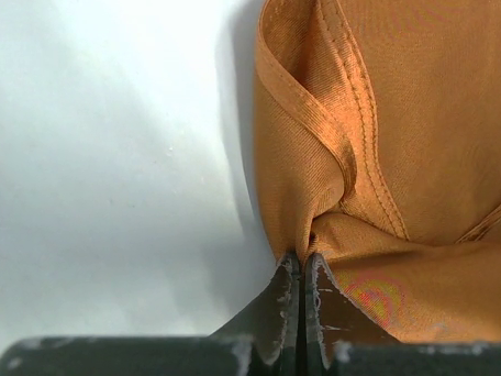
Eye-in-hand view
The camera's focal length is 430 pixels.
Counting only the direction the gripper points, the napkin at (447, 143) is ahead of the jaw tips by 72 millimeters.
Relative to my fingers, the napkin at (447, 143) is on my right.
